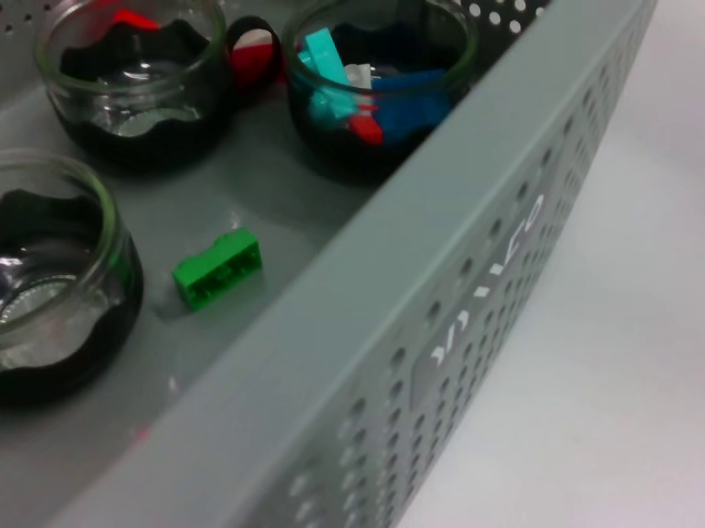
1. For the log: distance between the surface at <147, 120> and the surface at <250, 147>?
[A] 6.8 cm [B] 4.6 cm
[B]
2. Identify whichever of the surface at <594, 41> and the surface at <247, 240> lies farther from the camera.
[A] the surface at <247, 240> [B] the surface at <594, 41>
[A]
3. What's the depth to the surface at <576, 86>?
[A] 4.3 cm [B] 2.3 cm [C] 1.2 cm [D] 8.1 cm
[D]
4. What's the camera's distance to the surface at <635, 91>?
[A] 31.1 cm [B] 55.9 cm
[A]
